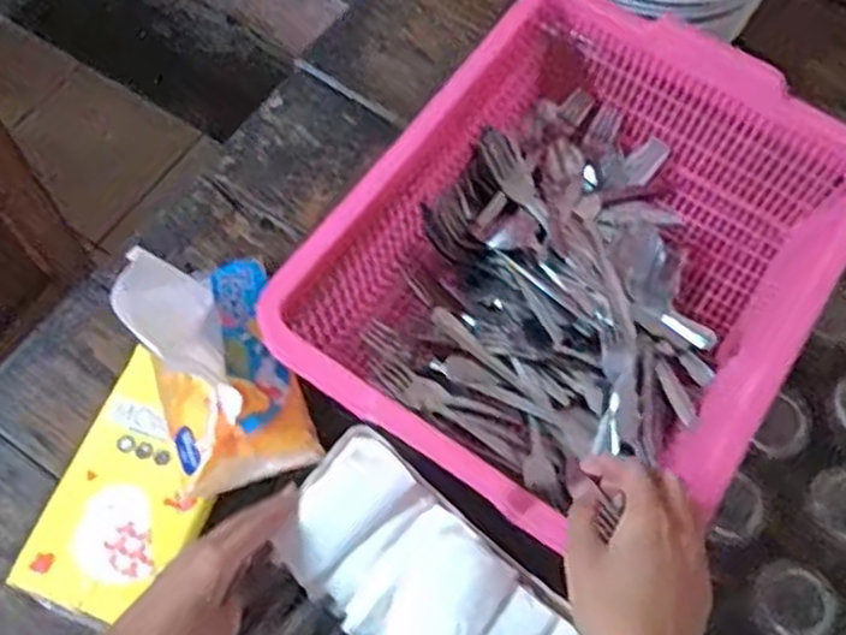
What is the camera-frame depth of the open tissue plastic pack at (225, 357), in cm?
59.7
